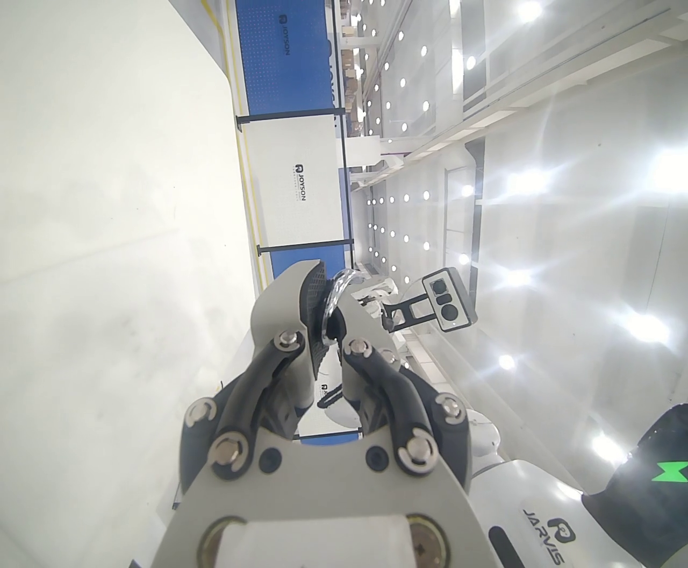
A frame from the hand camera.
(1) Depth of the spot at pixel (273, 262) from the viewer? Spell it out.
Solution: Three hundred eighteen centimetres
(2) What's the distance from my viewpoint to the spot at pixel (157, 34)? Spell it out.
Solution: Thirty centimetres
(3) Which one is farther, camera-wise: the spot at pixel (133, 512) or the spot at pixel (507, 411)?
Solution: The spot at pixel (507, 411)
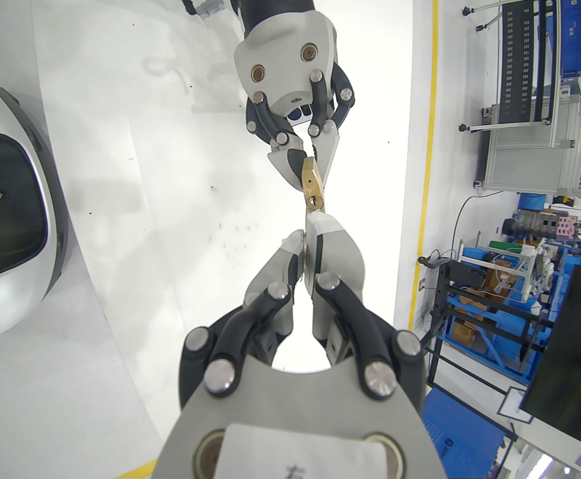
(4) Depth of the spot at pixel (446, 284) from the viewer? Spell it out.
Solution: Two hundred fourteen centimetres
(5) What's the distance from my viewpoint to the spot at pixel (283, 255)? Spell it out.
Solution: Eleven centimetres
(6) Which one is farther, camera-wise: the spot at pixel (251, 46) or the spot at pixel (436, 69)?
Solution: The spot at pixel (436, 69)
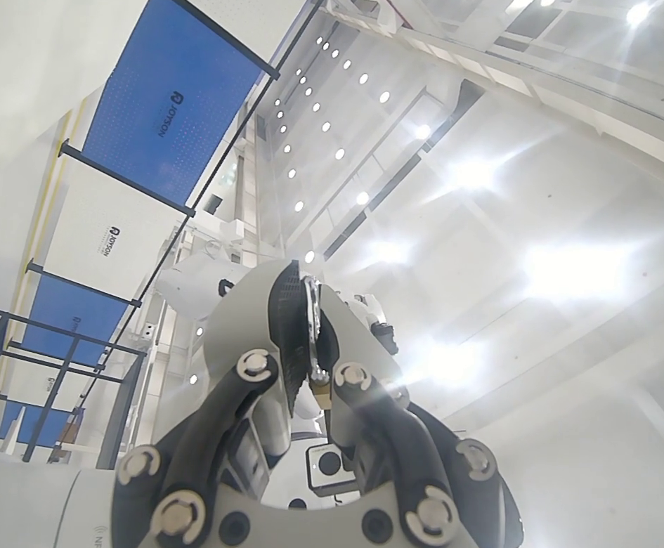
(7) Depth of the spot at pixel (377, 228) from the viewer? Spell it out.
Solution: Seven hundred seventeen centimetres
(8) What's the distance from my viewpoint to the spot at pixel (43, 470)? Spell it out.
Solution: Thirty-six centimetres
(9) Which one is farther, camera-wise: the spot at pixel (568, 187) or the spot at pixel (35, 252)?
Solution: The spot at pixel (568, 187)
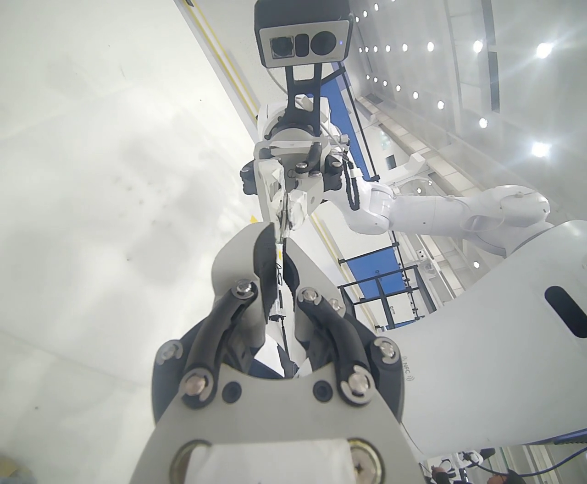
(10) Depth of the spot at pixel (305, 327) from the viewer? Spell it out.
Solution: Nine centimetres
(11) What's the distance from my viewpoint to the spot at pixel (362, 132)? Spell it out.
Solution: Two hundred seventy-seven centimetres
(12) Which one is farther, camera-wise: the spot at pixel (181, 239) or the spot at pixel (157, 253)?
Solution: The spot at pixel (181, 239)
